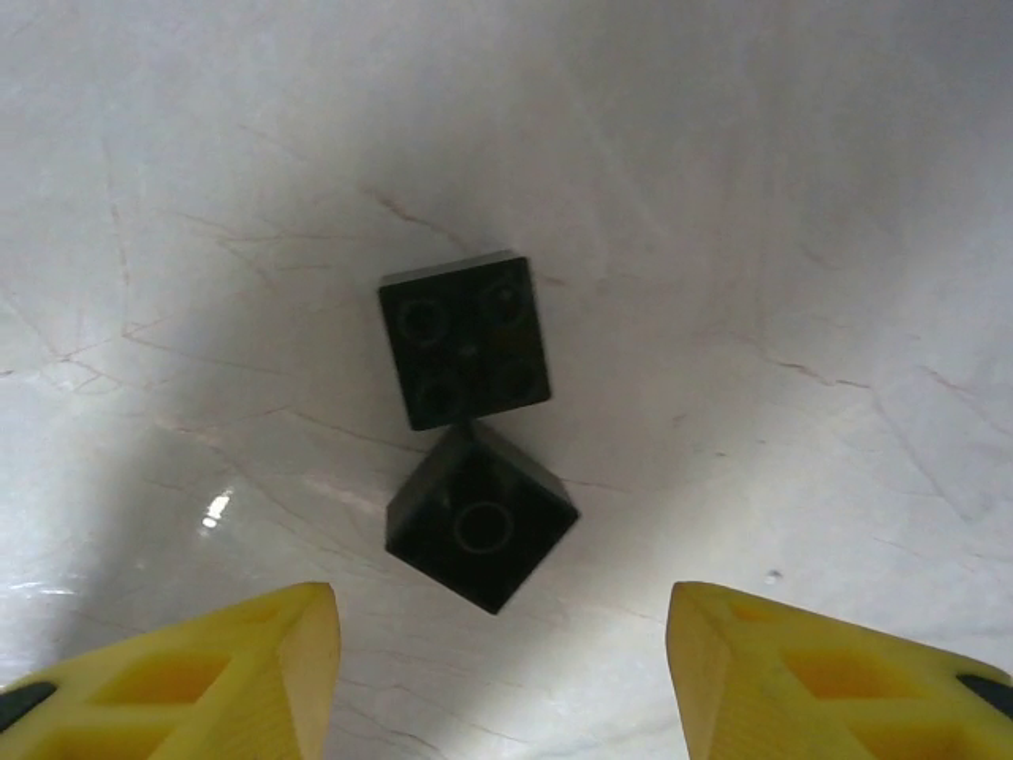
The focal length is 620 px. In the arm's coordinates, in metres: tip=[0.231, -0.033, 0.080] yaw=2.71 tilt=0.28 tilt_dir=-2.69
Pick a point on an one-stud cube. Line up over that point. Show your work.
One-stud cube: at (478, 513)
Where the gripper would land: (465, 498)
Error right in the picture ≈ 0.003 m
Error up in the picture ≈ -0.004 m
Picture right, in the arm's axes = (cos(yaw), sin(yaw)) = (cos(2.71), sin(2.71)) = (-0.908, 0.418)
Picture up, in the arm's axes = (-sin(yaw), cos(yaw)) = (-0.418, -0.908)
Move = error right · picture right + error up · picture up = 0.003 · (-0.908, 0.418) + (-0.004) · (-0.418, -0.908) = (-0.001, 0.005) m
Goal = tip + move = (0.231, -0.033) + (-0.001, 0.005) = (0.230, -0.028) m
Length of the move = √((-0.001)² + 0.005²) = 0.005 m
Lined up to begin with (within 0.02 m)? 0.005 < 0.02, so yes
